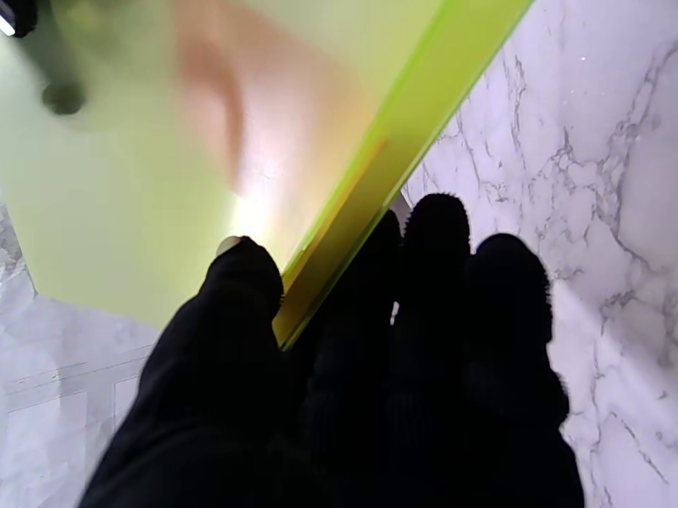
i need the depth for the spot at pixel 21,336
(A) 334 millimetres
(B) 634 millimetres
(B) 634 millimetres

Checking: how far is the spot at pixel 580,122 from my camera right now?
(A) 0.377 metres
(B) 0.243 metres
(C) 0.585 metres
(B) 0.243 metres

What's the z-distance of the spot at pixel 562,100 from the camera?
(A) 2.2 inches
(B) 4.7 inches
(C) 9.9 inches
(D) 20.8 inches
(C) 9.9 inches

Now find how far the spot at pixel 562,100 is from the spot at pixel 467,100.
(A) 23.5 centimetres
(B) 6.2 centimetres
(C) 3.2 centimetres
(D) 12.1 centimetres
(D) 12.1 centimetres

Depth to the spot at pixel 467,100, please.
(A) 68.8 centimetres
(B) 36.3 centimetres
(B) 36.3 centimetres

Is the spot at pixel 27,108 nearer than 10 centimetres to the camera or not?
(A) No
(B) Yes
(A) No

